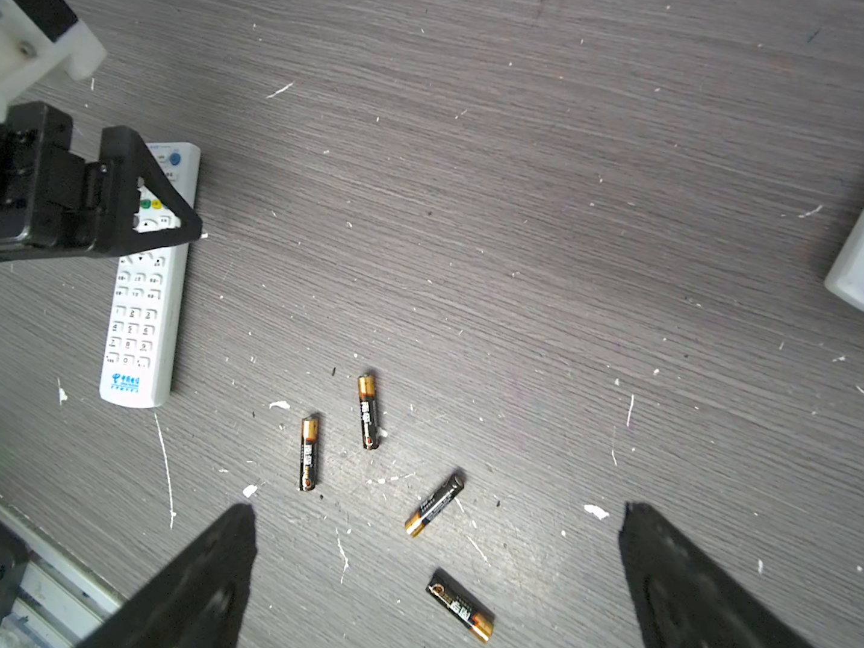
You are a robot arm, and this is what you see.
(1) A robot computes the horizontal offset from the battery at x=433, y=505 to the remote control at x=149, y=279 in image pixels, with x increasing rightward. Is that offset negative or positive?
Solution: Negative.
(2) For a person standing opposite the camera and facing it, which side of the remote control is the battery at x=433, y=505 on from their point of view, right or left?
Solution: Left.
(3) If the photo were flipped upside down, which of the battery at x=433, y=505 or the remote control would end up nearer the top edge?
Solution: The battery.
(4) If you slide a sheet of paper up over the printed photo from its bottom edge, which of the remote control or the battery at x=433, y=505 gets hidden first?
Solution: The battery.
